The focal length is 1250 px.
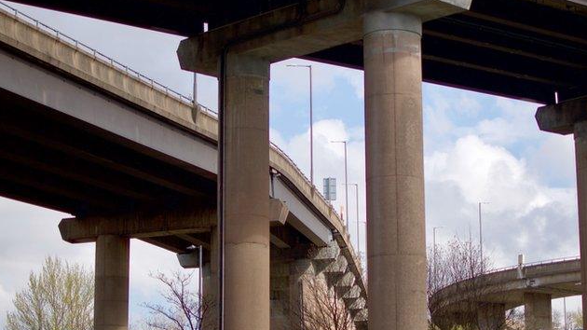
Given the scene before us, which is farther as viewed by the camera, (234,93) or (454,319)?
(454,319)

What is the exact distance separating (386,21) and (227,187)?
21.4ft

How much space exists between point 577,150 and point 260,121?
13.7m

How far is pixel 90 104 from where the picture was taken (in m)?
47.5

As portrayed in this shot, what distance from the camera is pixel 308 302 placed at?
70.2m

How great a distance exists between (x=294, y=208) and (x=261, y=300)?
3337 centimetres

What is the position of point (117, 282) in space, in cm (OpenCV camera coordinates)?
(-922, 619, 6598)

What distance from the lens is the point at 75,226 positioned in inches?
2617

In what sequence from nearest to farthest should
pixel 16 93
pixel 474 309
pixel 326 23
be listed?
pixel 326 23, pixel 16 93, pixel 474 309

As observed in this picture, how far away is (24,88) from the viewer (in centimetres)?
4370

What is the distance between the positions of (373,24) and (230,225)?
6723 mm

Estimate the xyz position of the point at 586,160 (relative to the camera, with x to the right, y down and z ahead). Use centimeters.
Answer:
(999, -14, 4248)

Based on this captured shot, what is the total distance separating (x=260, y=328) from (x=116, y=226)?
107ft

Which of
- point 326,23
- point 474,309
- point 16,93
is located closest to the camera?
point 326,23

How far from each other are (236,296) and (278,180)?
30177 millimetres

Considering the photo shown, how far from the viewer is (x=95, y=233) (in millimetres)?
65560

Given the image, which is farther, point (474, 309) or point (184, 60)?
point (474, 309)

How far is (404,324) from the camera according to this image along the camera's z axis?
96.3 ft

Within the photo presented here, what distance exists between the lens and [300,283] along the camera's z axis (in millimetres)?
74527

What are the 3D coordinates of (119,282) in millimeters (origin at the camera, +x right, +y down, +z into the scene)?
(-9130, 6195, 66041)

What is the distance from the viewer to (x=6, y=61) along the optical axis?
42.8 metres

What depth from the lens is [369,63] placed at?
31023 millimetres

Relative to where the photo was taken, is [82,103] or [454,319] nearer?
[82,103]
